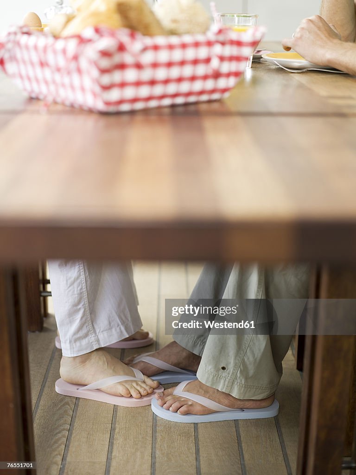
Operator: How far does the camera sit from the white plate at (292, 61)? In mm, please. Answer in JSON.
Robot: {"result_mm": 2210}
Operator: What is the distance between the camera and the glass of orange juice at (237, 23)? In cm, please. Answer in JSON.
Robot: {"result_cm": 209.8}
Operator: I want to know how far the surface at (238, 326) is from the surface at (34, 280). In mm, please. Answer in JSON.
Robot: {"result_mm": 741}
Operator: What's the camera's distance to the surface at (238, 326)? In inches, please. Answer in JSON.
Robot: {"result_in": 84.2}
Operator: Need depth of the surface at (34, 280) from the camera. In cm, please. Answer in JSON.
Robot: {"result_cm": 257.3}
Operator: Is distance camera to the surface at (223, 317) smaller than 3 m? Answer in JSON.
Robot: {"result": true}
